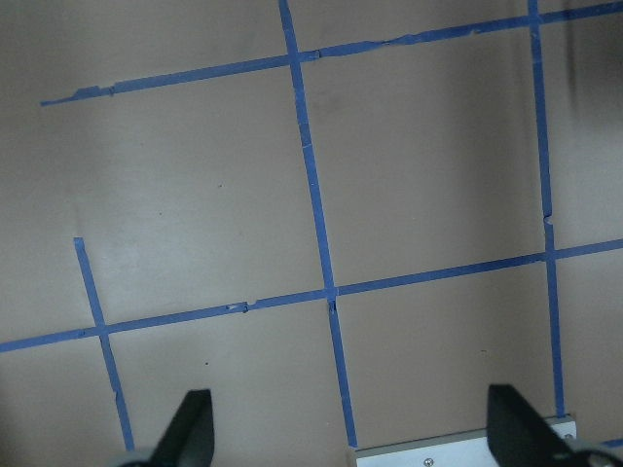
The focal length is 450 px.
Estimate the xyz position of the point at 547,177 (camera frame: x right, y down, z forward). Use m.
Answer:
(0.244, -0.059, 0.470)

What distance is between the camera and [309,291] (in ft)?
1.583

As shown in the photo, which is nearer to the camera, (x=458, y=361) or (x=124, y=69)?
(x=124, y=69)

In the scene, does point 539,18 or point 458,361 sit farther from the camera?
point 458,361

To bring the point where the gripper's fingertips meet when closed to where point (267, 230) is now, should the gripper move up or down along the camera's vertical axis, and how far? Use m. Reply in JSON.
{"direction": "up", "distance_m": 0.062}

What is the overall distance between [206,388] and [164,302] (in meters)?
0.109

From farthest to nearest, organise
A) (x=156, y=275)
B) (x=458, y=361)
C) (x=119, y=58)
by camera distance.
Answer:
(x=458, y=361) > (x=156, y=275) > (x=119, y=58)

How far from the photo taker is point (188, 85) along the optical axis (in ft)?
1.437

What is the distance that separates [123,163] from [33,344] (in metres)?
0.218

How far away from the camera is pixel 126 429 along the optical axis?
1.650ft

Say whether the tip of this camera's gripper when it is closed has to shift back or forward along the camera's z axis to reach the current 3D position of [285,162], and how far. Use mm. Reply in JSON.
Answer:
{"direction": "forward", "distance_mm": 295}

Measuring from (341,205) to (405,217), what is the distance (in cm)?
6.9

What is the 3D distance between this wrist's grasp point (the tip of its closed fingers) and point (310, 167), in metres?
0.323

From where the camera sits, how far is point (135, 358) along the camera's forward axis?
48.7cm

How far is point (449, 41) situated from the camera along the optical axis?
0.440 meters

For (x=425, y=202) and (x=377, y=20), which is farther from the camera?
(x=425, y=202)

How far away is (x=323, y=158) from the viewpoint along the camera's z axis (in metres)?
0.457

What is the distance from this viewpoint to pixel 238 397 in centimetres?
50.2

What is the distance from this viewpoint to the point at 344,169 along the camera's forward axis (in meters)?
0.460

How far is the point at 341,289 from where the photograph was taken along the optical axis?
0.483 m

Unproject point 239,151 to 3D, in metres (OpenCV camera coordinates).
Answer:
(-0.073, -0.083, 0.452)

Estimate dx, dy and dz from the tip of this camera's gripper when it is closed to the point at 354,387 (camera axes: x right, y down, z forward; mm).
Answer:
(35, 114, 345)

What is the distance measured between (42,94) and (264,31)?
0.222 metres

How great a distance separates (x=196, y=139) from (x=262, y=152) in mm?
66

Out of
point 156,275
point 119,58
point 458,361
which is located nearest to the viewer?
point 119,58

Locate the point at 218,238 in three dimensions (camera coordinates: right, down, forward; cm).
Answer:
(-9.7, 0.4, 46.7)

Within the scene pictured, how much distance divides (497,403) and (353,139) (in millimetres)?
351
